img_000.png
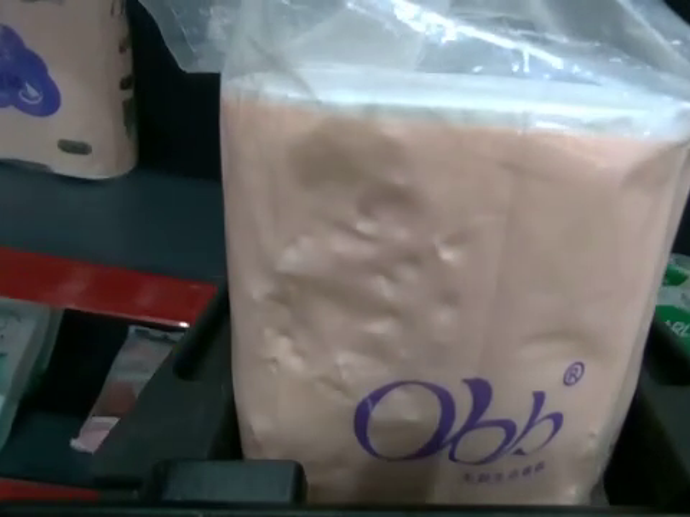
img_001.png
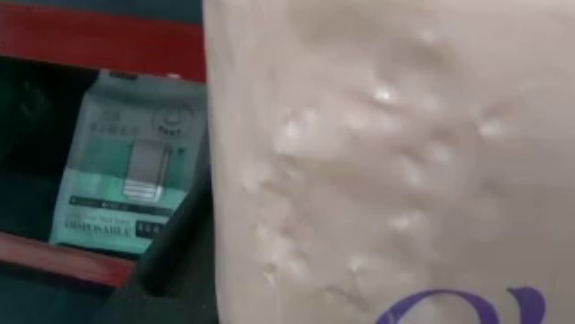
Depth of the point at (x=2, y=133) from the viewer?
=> 96.3 centimeters
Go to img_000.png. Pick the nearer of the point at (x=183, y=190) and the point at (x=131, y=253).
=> the point at (x=131, y=253)
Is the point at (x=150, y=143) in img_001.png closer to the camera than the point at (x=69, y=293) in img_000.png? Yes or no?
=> no
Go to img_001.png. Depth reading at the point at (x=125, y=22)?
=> 42.5 centimeters
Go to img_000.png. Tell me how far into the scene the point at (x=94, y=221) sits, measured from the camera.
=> 41.9 centimeters
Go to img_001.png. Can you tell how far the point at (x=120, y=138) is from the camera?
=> 81.3 centimeters
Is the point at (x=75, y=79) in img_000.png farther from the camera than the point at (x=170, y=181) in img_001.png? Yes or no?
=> no
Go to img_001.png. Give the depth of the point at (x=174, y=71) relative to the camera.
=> 42.2 centimeters
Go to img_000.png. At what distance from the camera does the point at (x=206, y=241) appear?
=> 42.3 centimeters
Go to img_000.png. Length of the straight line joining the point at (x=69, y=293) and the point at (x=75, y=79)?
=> 17.7 centimeters
